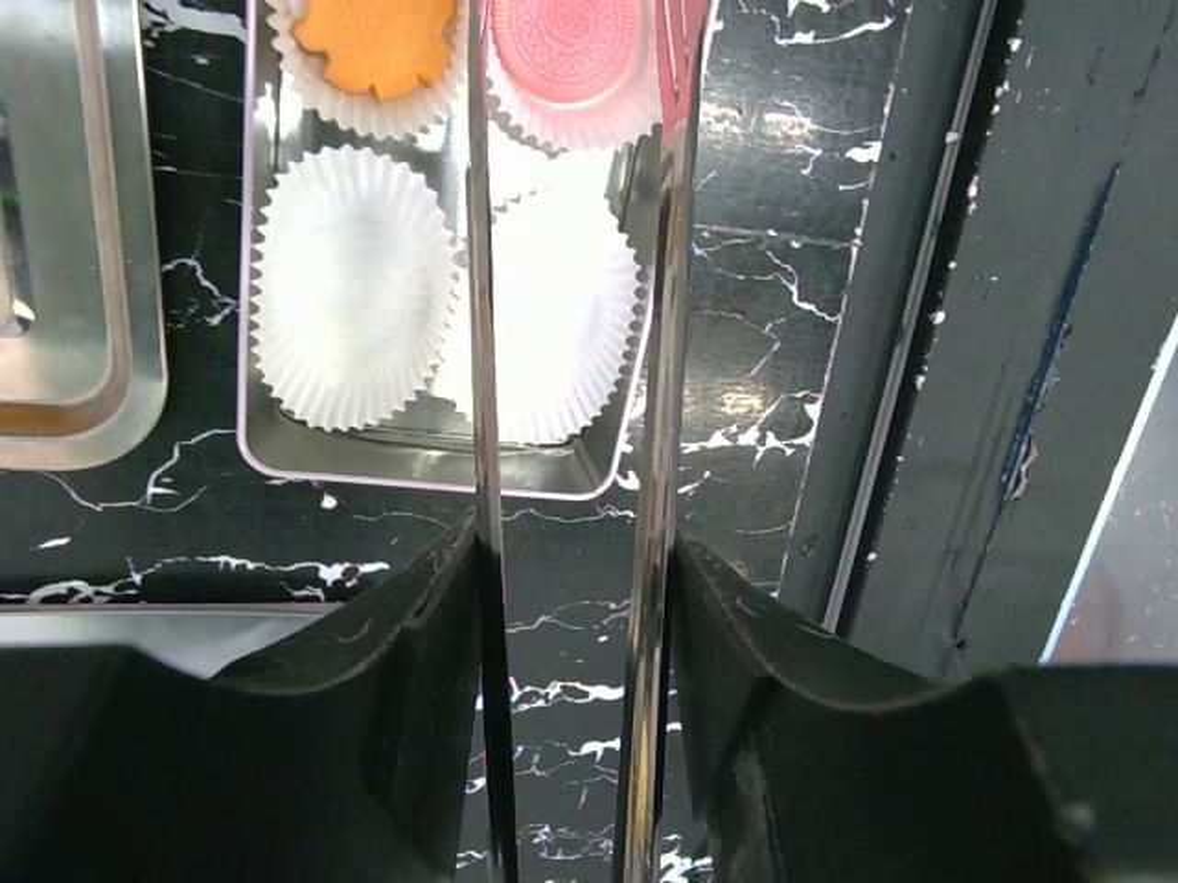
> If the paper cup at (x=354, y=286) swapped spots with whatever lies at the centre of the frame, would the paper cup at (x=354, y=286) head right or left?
Right
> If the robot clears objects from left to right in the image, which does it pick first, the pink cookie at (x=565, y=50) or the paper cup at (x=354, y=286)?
The paper cup
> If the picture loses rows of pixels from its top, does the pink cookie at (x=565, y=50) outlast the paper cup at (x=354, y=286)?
No
